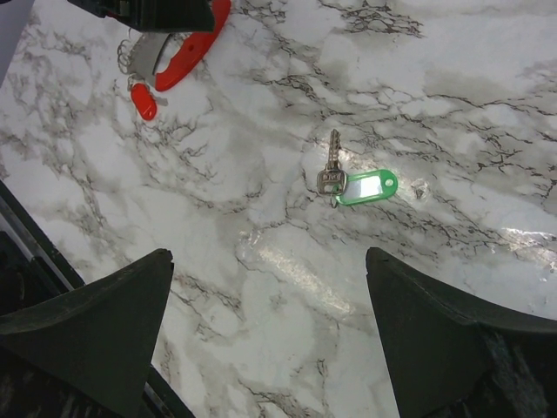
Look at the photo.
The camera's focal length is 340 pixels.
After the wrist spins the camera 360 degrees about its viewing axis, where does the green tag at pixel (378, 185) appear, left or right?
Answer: right
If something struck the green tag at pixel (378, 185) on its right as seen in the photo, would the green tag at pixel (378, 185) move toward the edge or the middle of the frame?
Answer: the middle
